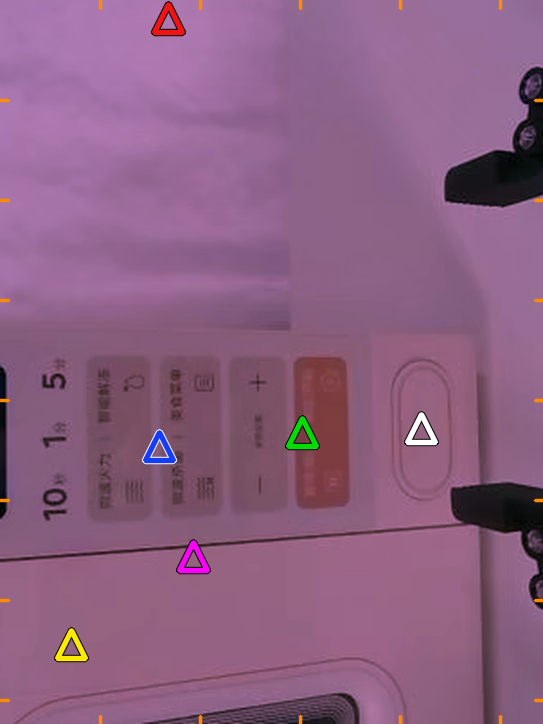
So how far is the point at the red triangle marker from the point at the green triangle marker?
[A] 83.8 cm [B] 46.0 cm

[B]

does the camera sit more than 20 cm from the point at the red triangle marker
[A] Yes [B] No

[A]

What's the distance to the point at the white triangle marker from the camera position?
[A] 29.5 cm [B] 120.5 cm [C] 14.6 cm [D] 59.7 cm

[A]

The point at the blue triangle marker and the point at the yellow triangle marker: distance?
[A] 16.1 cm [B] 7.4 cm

[B]

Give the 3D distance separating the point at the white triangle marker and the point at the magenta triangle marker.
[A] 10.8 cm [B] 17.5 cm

[A]

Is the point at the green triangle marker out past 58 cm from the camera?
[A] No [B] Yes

[A]

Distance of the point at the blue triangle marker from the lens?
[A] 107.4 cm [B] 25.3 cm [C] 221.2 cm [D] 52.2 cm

[B]

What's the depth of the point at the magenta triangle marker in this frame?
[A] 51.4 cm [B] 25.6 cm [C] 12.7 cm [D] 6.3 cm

[B]

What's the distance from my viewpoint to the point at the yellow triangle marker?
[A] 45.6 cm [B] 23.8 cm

[B]

